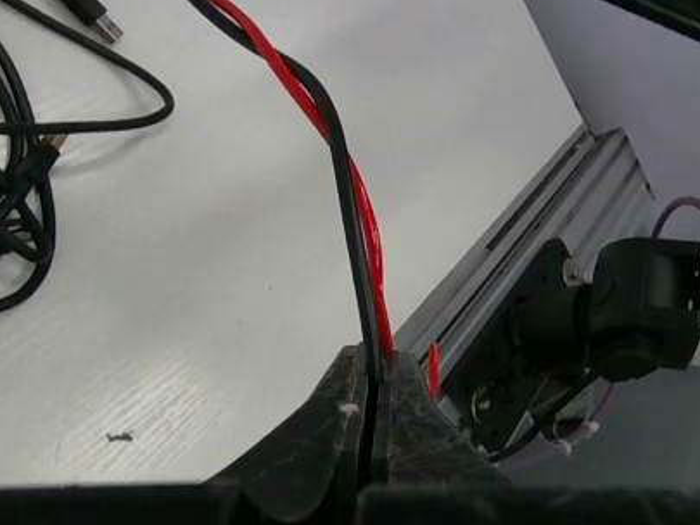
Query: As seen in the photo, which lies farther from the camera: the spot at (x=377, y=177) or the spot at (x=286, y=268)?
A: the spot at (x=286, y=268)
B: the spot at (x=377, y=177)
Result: B
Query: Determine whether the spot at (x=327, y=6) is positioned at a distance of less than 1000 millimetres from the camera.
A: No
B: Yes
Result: B
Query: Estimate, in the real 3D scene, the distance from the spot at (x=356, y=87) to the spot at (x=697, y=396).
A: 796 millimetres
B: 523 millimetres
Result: B
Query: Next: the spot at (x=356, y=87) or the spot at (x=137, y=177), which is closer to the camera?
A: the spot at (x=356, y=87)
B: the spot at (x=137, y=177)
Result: B
